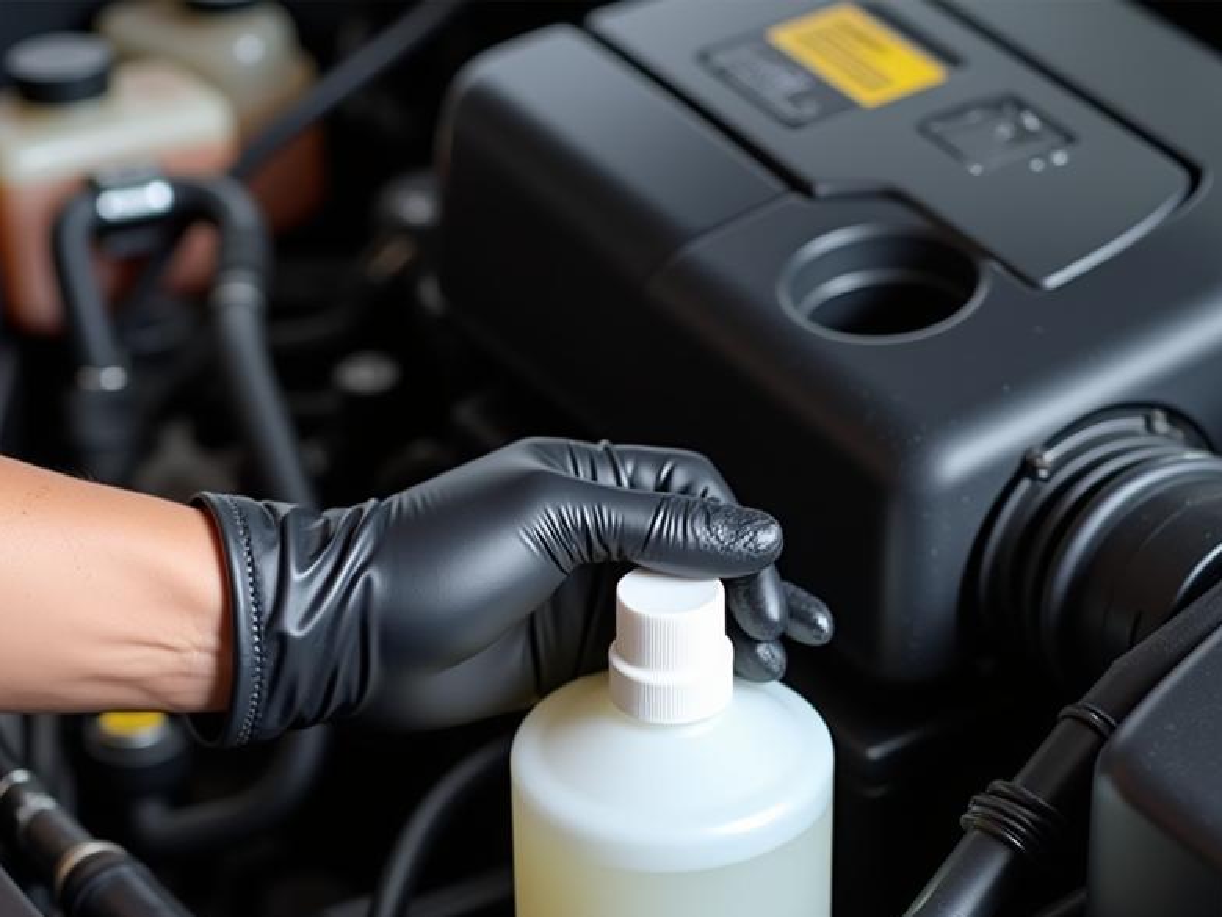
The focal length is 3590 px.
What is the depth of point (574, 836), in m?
1.10
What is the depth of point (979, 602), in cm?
116.1
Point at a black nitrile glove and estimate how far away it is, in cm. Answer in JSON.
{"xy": [481, 585], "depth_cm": 114.7}
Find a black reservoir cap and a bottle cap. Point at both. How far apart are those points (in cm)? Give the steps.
Black reservoir cap: at (58, 68), depth ≈ 151.6 cm
Bottle cap: at (669, 649), depth ≈ 109.4 cm
Gap in the image plane ≈ 36.0 cm
Depth gap = 151.6 - 109.4 = 42.2 cm
Total distance = √(gap in the image plane² + depth gap²) = √(36.0² + 42.2²) = 55.5 cm
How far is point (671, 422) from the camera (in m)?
1.22
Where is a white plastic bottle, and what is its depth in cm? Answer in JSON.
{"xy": [671, 888], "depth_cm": 109.6}
